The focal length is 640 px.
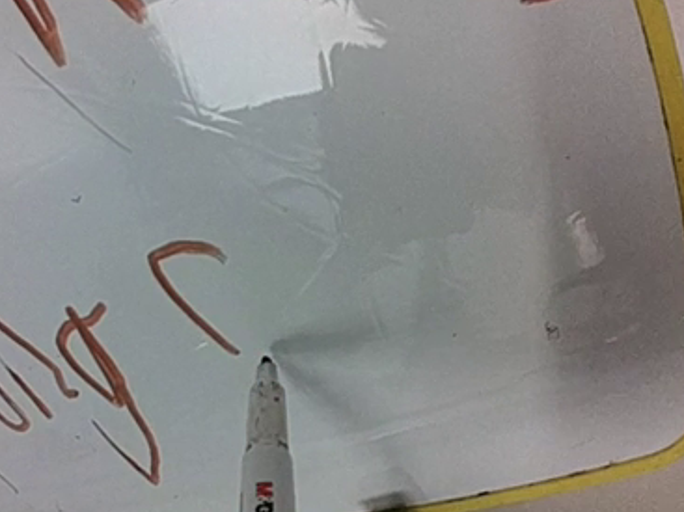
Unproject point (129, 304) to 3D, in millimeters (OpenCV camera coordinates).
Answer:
(-53, 12, 153)

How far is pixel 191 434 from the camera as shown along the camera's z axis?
0.556ft

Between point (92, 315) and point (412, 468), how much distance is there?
93 millimetres

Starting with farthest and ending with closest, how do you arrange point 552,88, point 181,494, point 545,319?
point 181,494
point 545,319
point 552,88

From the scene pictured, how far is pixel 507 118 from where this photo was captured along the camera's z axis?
0.120 m

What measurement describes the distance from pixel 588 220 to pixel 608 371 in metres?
0.040

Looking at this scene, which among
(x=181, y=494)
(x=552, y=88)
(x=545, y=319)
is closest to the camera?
(x=552, y=88)

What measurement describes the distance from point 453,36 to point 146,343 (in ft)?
0.344

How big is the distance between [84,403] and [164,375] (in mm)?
31

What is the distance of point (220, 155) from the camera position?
13.2 cm

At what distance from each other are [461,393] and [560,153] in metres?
0.063

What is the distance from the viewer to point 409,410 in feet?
0.510

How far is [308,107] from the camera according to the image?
4.91 inches

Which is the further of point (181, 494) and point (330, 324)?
point (181, 494)

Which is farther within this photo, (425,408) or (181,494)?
(181,494)

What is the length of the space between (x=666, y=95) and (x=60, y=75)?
125 mm

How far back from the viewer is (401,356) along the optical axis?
14.9 centimetres

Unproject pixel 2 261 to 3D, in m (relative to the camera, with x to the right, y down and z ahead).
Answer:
(-0.089, 0.001, 0.153)

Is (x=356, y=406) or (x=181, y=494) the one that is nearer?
(x=356, y=406)

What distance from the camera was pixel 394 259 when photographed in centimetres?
13.9

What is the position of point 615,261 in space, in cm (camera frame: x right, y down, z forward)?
(5.9, 0.1, 13.1)

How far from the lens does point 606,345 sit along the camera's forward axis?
0.461ft

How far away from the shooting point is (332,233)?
0.451 feet
